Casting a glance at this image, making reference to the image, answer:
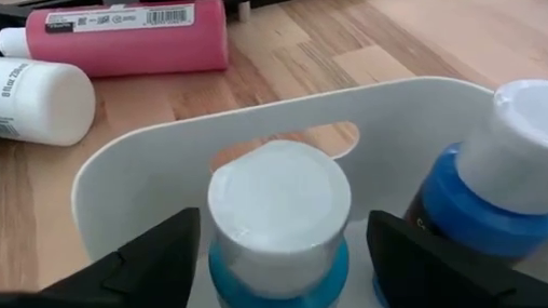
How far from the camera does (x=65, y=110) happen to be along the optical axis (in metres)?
0.201

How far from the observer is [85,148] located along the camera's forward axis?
21.5 cm

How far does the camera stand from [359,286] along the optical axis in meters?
0.155

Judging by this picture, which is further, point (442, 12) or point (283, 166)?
point (442, 12)

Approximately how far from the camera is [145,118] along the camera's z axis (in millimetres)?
234

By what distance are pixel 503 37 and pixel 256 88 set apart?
212 millimetres

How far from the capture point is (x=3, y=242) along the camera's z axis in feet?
0.557

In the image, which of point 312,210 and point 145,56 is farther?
point 145,56

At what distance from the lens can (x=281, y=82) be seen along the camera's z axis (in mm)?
261

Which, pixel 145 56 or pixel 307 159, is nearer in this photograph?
pixel 307 159

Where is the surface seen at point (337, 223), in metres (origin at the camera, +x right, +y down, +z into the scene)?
(0.012, 0.013, 0.068)

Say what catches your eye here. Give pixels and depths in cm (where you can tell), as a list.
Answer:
- wooden table [424,22]: 32.0 cm
- red paint tube [127,34]: 23.4 cm
- white plastic caddy [262,119]

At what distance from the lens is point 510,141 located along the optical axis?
0.081 meters

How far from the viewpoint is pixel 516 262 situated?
0.322 feet

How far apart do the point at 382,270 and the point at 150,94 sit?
0.210m

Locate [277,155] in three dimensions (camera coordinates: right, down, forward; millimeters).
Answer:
(1, 0, 77)

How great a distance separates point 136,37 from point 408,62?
0.202 m

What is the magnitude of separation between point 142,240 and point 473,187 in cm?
8.3
